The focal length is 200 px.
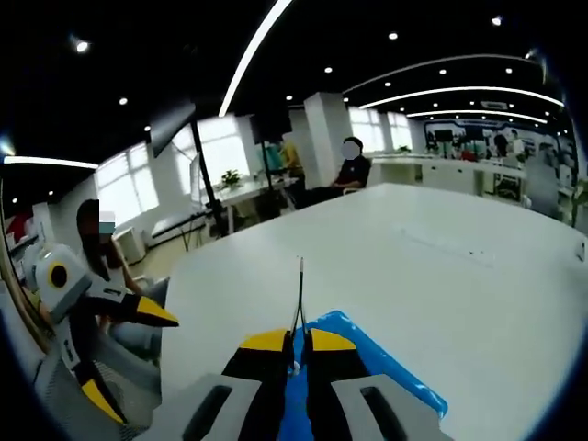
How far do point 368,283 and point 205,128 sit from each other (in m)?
4.565

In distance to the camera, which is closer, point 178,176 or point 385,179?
point 385,179

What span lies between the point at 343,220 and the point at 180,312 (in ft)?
1.749

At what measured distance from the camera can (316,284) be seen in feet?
1.135

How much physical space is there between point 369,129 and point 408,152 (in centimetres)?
129.2

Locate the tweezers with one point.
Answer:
[299,298]

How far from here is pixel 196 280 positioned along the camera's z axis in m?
0.439

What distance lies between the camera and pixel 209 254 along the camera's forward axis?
0.592 m

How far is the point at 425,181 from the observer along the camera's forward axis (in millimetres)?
2139

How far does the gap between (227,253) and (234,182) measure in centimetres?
272.4

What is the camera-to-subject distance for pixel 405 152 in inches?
176.92

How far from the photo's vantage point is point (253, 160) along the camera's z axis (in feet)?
13.611

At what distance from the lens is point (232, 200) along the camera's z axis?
1.959 metres

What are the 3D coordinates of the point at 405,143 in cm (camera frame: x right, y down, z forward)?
(370.9, -314.9, 535.4)

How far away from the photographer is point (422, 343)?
17.7 cm

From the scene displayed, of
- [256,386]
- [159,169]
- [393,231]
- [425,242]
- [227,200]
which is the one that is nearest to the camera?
[256,386]

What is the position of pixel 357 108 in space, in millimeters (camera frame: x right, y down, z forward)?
(1711, -3579, 4434)

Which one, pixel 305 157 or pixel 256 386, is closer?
pixel 256 386
